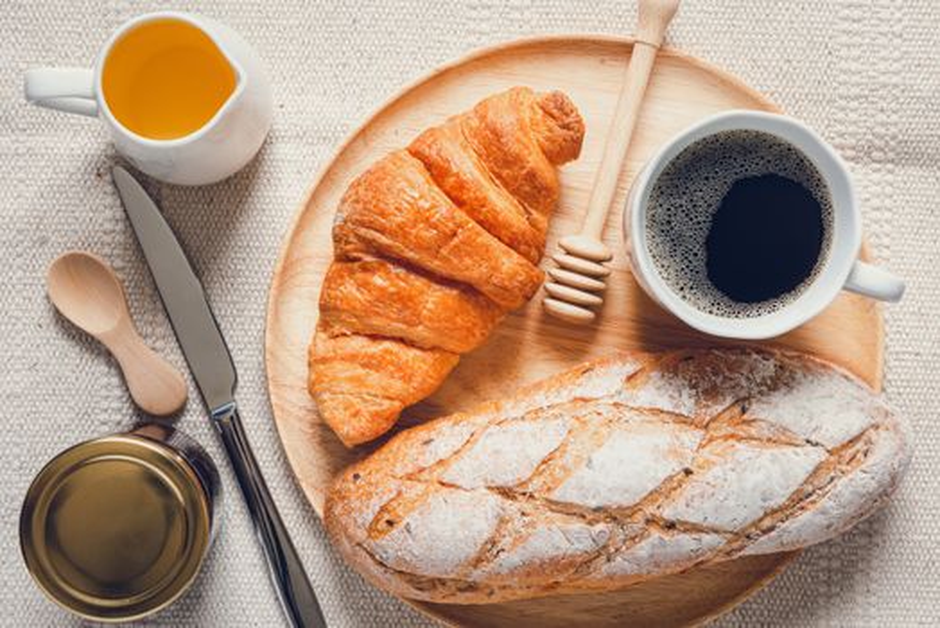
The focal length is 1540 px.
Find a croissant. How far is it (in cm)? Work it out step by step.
Pixel: (435, 253)
Endpoints: (327, 422), (553, 92)
Size in pixels = √((553 - 327)² + (422 - 92)²) = 400 px
Physical size ≈ 15.0 cm
Distance = focal length · physical size / size in pixels = 1540 · 15.0 / 400 = 57.8 cm
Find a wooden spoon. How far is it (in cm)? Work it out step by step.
Pixel: (113, 329)
Endpoints: (60, 257), (174, 411)
Size in pixels = √((174 - 60)² + (411 - 257)²) = 192 px
Physical size ≈ 7.8 cm
Distance = focal length · physical size / size in pixels = 1540 · 7.8 / 192 = 62.6 cm
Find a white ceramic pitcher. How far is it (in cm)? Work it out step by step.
Pixel: (185, 149)
Endpoints: (26, 87), (269, 122)
Size in pixels = √((269 - 26)² + (122 - 87)²) = 246 px
Physical size ≈ 9.2 cm
Distance = focal length · physical size / size in pixels = 1540 · 9.2 / 246 = 57.6 cm
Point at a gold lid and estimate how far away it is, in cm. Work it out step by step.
Pixel: (115, 528)
Endpoints: (27, 566), (203, 490)
Size in pixels = √((203 - 27)² + (566 - 490)²) = 192 px
Physical size ≈ 7.2 cm
Distance = focal length · physical size / size in pixels = 1540 · 7.2 / 192 = 57.8 cm
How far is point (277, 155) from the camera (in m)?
0.629
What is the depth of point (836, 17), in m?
0.626
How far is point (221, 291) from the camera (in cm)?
62.6
